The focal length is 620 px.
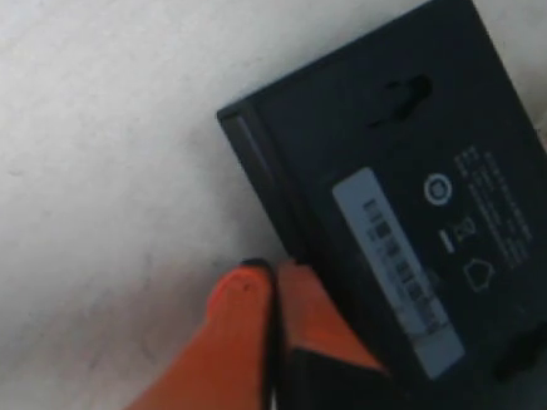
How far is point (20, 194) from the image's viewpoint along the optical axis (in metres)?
0.111

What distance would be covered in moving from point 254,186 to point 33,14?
0.171ft

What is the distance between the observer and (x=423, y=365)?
112 mm

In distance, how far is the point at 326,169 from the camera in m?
0.103

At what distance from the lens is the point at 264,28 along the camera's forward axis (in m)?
0.125

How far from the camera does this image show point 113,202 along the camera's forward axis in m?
0.116

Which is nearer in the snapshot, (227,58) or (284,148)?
(284,148)

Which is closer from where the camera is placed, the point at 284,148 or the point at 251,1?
the point at 284,148

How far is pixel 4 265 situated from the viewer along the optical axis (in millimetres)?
111

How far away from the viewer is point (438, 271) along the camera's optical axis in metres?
0.110

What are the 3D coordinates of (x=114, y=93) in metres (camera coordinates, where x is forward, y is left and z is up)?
(0.116, 0.030, 0.021)

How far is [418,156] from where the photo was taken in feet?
0.356

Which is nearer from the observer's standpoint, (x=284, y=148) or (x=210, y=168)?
(x=284, y=148)

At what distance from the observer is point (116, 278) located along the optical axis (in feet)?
0.384

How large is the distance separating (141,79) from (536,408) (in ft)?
0.316

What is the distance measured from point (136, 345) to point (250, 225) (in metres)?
0.031

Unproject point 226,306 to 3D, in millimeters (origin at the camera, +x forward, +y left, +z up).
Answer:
(98, 7, -16)

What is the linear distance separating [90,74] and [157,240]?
0.034 metres

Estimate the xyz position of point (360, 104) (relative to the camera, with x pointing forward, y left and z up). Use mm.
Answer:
(105, -15, 17)

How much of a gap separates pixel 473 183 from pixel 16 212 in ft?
0.269
